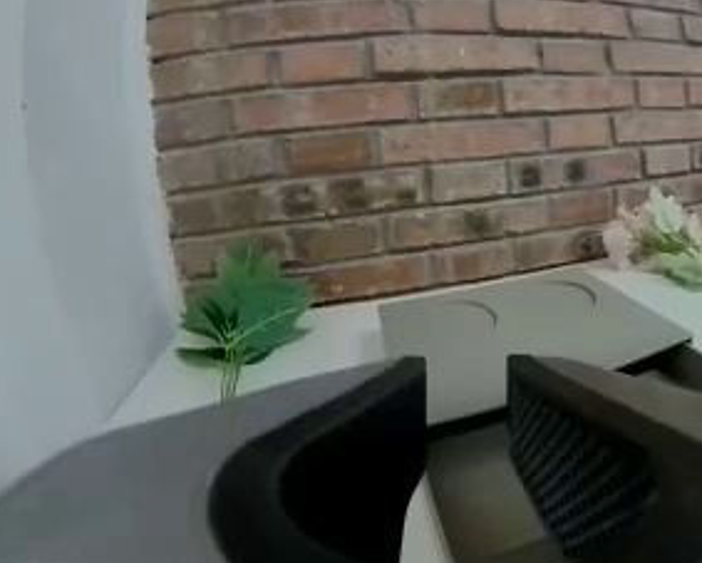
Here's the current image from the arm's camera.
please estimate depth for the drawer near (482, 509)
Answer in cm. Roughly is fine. Estimated at 22 centimeters.
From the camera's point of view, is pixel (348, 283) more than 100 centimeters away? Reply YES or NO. NO.
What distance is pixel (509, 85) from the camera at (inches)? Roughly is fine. Somewhere near 17 inches.
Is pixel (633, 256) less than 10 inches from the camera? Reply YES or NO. NO.
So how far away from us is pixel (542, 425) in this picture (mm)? Pixel (542, 425) sits about 87 millimeters away.
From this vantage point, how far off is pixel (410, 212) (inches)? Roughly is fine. It's about 20 inches away.
